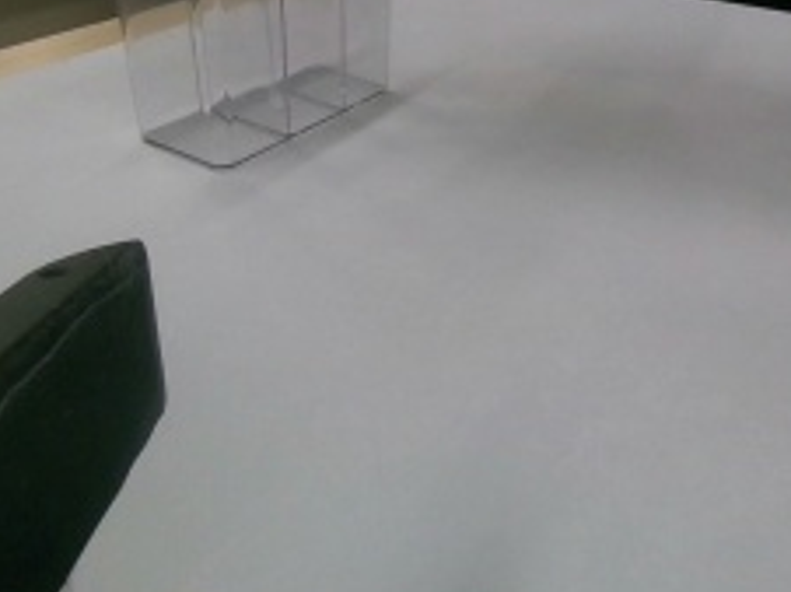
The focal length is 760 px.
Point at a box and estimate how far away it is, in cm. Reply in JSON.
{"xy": [253, 15], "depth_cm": 31.9}
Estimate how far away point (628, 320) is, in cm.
26.5
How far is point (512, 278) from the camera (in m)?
0.28
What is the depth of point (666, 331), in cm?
26.2
